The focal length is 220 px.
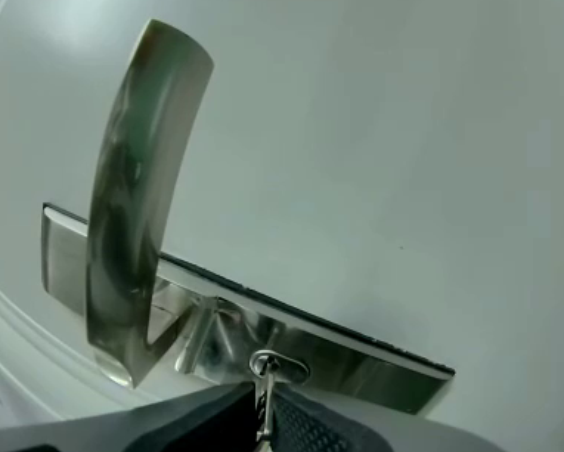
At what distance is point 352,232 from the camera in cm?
11.6

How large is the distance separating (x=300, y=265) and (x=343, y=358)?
0.060m

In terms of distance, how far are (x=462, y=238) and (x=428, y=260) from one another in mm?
26

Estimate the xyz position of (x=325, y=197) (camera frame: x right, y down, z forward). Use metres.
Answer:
(0.022, -0.015, 0.115)

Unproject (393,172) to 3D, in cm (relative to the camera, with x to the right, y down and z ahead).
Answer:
(5.8, -3.0, 11.3)

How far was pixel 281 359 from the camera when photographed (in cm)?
11.9

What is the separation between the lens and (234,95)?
0.113 m

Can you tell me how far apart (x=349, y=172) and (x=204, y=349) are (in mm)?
129

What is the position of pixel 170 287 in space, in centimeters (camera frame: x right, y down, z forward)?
(-6.1, 3.2, 11.0)

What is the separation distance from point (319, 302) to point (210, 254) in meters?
0.067

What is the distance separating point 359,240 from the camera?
0.116 m

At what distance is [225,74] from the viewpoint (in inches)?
4.40

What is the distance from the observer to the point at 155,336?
0.289 feet

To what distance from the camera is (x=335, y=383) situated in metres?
0.113

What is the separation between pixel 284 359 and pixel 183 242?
93mm

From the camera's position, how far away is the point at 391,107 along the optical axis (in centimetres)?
11.0

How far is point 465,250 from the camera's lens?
0.372 feet

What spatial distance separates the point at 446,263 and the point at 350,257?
0.060 m
